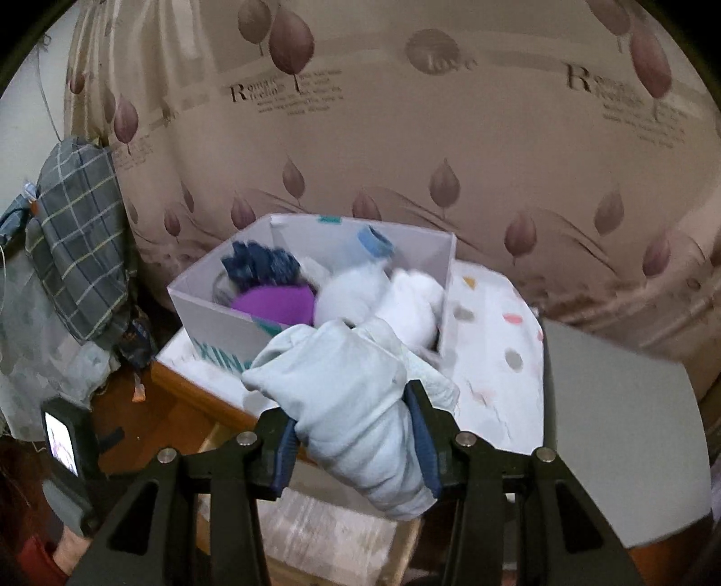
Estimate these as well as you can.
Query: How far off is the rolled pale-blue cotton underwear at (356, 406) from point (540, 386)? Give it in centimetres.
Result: 34.0 cm
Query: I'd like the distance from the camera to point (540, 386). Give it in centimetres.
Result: 30.7 cm
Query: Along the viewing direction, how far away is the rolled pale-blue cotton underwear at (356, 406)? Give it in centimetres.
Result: 8.9 cm
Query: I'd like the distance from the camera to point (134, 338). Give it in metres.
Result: 0.805 m
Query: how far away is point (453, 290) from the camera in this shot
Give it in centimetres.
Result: 43.6 cm
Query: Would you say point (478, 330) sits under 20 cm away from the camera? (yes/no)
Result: no
